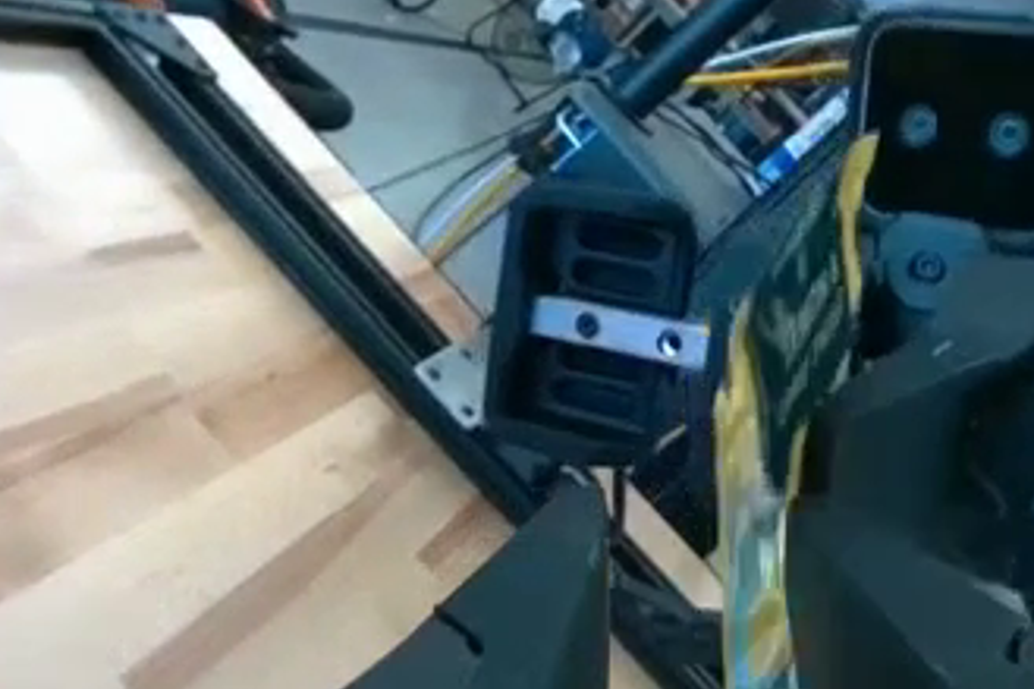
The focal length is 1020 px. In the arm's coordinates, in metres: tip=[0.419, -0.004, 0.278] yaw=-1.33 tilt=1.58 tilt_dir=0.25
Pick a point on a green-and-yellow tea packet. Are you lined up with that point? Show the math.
Green-and-yellow tea packet: at (774, 464)
Where the gripper would land if lowered straight down: (712, 536)
Error right in the picture ≈ 0.002 m
Error up in the picture ≈ 0.009 m
Picture right, in the arm's axes = (cos(yaw), sin(yaw)) = (cos(-1.33), sin(-1.33)) = (0.238, -0.971)
Picture up, in the arm's axes = (-sin(yaw), cos(yaw)) = (0.971, 0.238)
Move = error right × picture right + error up × picture up = 0.002 × (0.238, -0.971) + 0.009 × (0.971, 0.238) = (0.009, 0.000) m
Target = tip + move = (0.419, -0.004) + (0.009, 0.000) = (0.428, -0.004) m
Distance to move = √(0.009² + 0.000²) = 0.009 m
Lined up (within 0.02 m)? 0.009 < 0.02, so yes
